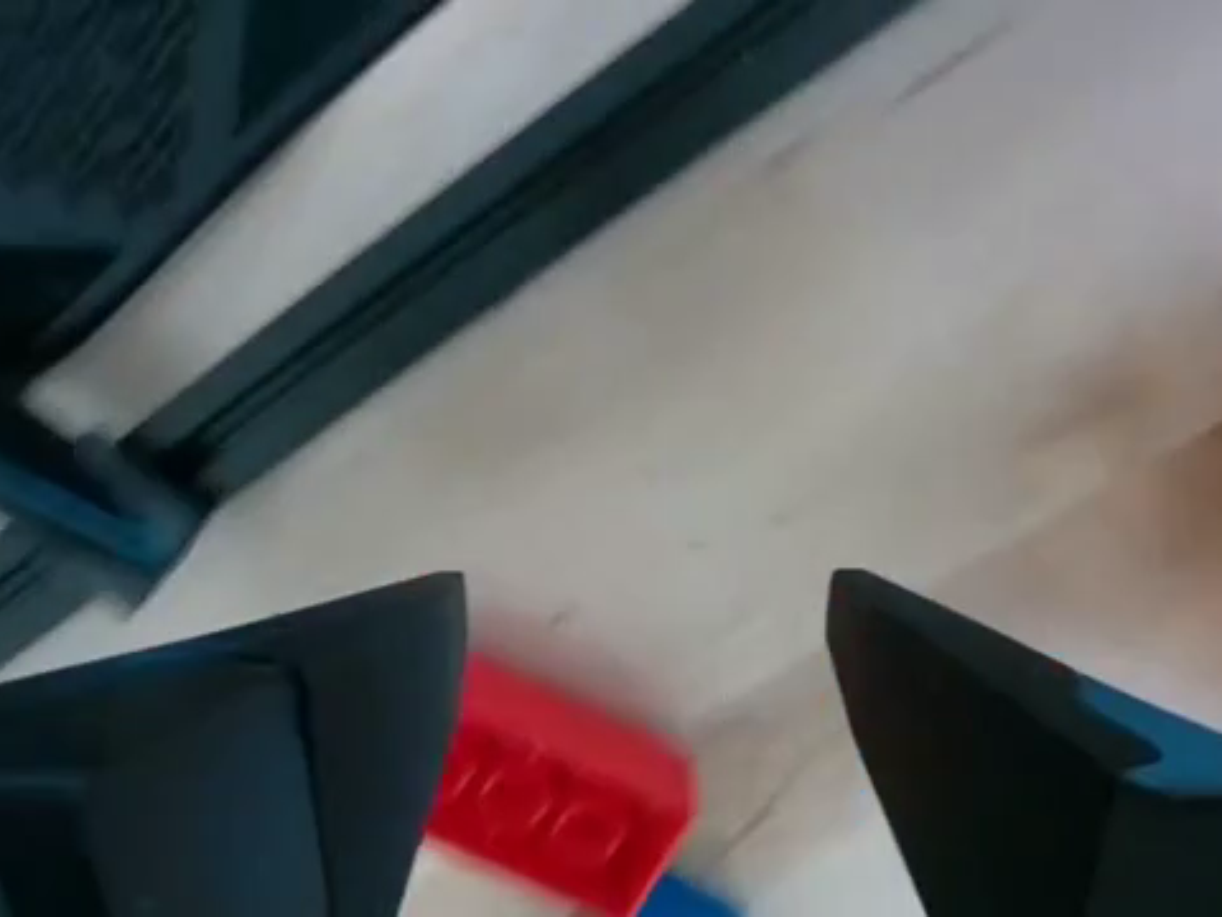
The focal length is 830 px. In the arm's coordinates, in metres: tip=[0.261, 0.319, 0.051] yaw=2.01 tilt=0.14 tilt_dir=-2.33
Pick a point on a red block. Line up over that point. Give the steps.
Red block: pixel (568, 790)
Where the gripper would land: (640, 499)
Offset right in the picture ≈ -0.014 m
Offset up in the picture ≈ -0.056 m
Picture right, in the arm's axes = (cos(yaw), sin(yaw)) = (cos(2.01), sin(2.01)) = (-0.425, 0.905)
Picture up, in the arm's axes = (-sin(yaw), cos(yaw)) = (-0.905, -0.425)
Move = offset right * picture right + offset up * picture up = -0.014 * (-0.425, 0.905) + (-0.056) * (-0.905, -0.425) = (0.057, 0.011) m
Target = tip + move = (0.261, 0.319) + (0.057, 0.011) = (0.318, 0.330) m
Distance to move = sqrt(0.057^2 + 0.011^2) = 0.058 m
Lined up already (within 0.02 m)? 0.058 >= 0.02, so no
